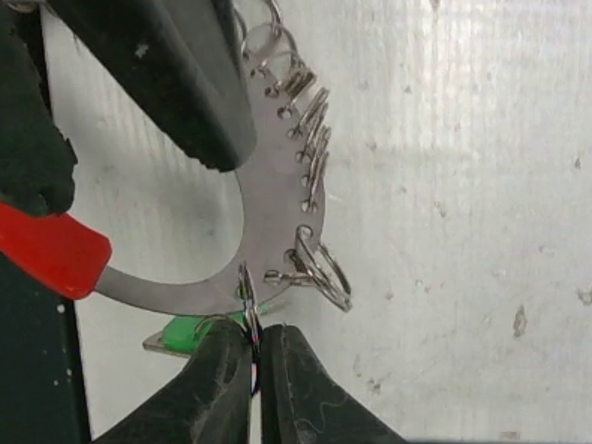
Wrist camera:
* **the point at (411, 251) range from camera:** 222 mm.
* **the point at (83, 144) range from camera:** 221 mm.
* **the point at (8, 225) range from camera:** 146 mm.
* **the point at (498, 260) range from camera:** 221 mm.
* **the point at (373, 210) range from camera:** 220 mm.
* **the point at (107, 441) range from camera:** 80 mm.
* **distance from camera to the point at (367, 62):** 212 mm.
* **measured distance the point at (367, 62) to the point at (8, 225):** 122 mm.
